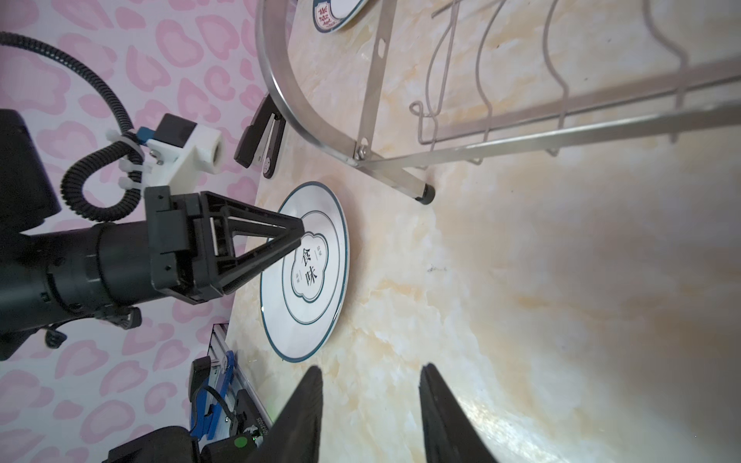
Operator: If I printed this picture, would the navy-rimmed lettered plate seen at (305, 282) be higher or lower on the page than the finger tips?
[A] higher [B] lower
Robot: A
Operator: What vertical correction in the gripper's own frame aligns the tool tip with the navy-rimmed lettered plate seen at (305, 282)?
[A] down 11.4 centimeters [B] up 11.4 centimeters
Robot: A
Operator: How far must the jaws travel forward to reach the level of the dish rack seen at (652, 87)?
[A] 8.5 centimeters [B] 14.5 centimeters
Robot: A
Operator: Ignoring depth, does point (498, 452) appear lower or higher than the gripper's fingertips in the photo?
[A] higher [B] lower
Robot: B
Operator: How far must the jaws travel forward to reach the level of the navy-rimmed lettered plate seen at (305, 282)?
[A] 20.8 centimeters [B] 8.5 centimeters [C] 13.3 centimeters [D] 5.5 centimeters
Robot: A
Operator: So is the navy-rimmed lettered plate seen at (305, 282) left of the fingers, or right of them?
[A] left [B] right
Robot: A
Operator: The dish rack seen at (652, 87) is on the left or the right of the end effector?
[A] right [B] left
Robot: A
